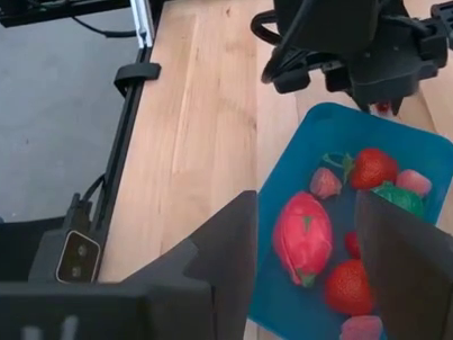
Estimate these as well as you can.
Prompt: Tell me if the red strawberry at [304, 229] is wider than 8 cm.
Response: No

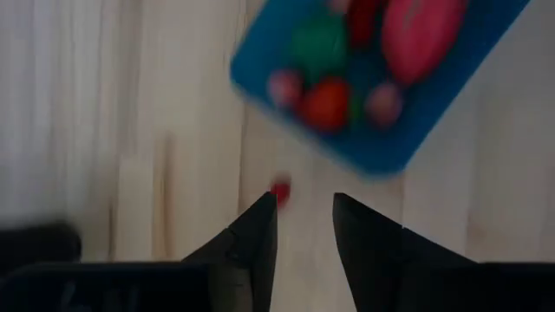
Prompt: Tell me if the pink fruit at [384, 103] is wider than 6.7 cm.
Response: No

